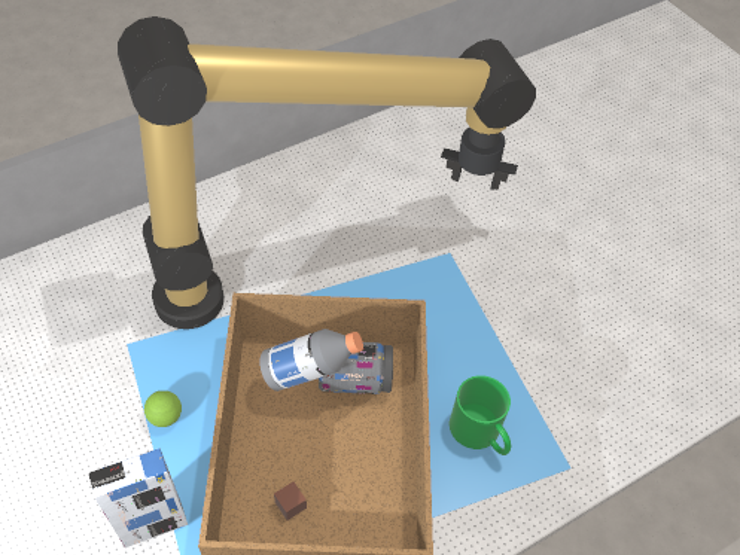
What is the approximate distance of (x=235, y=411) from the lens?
1257 millimetres

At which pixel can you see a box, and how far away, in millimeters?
(139,497), 1018 millimeters

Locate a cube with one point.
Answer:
[291, 500]

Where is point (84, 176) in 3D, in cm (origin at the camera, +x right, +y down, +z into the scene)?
(-49.5, -17.5, 138.8)

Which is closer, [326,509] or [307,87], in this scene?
[307,87]

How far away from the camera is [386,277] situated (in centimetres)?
143.4

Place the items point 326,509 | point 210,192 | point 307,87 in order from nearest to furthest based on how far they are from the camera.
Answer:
point 307,87 < point 326,509 < point 210,192

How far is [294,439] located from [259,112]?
2.059ft

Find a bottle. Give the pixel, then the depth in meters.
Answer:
[307, 357], 1.167 meters

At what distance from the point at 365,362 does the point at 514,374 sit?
0.862ft

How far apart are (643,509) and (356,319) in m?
1.12

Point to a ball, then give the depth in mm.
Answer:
(163,408), 1199 mm

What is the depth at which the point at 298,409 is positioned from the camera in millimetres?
1265

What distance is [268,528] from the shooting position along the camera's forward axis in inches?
45.17

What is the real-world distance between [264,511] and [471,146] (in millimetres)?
658

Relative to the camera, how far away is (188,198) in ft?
3.77

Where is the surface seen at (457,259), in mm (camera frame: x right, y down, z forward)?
(158, -32, 1467)

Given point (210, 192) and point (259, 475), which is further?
point (210, 192)

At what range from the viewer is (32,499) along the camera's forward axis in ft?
3.80

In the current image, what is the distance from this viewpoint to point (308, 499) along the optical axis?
46.35 inches

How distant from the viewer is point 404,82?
1128mm
